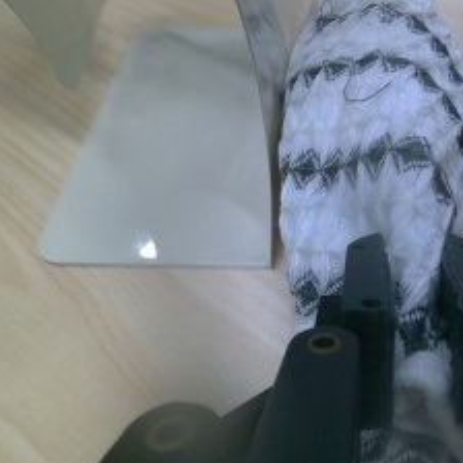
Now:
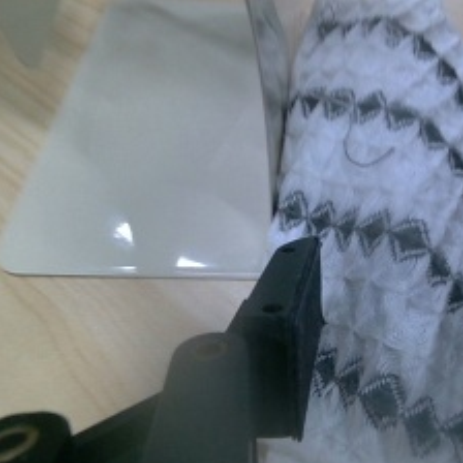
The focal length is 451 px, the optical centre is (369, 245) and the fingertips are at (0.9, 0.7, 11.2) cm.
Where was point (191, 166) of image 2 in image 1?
[202, 172]
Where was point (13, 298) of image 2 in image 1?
[53, 284]
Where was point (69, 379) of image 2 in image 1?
[98, 350]
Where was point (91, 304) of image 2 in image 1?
[118, 289]
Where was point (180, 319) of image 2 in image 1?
[194, 302]
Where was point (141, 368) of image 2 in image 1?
[160, 344]
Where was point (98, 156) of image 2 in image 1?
[124, 164]
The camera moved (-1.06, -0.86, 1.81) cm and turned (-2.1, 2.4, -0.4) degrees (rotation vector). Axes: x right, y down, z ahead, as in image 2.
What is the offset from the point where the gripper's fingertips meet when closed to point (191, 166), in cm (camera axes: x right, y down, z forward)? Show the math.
In image 1: (202, 172)
Lens distortion: small
Without the rotation = (202, 172) rotated by (2.1, -2.4, 0.4) degrees = (180, 152)
Parallax in y = 152 - 166 = -14 px
Pixels from centre = 152 - 245 = -93 px
Depth = (focal length · move down - pixels from centre · move ahead) / parallax = (451 · (-0.86) - (-93) · 1.81) / (-14) = (-387.86 - (-168.33)) / (-14) = -219.53 / (-14) = 15.7 cm
Right of the camera = (x - centre x) · depth / focal length = (191 - 369) · 15.7 / 451 = -6.2 cm
Down from the camera = (y - centre y) · depth / focal length = (166 - 245) · 15.7 / 451 = -2.8 cm
From the fingertips = (right, down, depth) - fingertips = (-6.2, -2.8, 15.7) - (0.9, 0.7, 11.2) = (-7.1, -3.5, 4.5) cm
Would closing now pinch that exact spot? no
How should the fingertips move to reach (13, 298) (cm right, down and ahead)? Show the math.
In image 1: (53, 284)
Lens distortion: small
Without the rotation = (53, 284) rotated by (2.1, -2.4, 0.4) degrees = (25, 266)
Parallax in y = 266 - 298 = -32 px
Pixels from centre = 266 - 245 = 21 px
Depth = (focal length · move down - pixels from centre · move ahead) / parallax = (451 · (-0.86) - 21 · 1.81) / (-32) = (-387.86 - 38.01) / (-32) = -425.87 / (-32) = 13.3 cm
Right of the camera = (x - centre x) · depth / focal length = (13 - 369) · 13.3 / 451 = -10.5 cm
Down from the camera = (y - centre y) · depth / focal length = (298 - 245) · 13.3 / 451 = 1.6 cm
From the fingertips = (right, down, depth) - fingertips = (-10.5, 1.6, 13.3) - (0.9, 0.7, 11.2) = (-11.4, 0.9, 2.1) cm
Would closing now pinch that exact spot? no
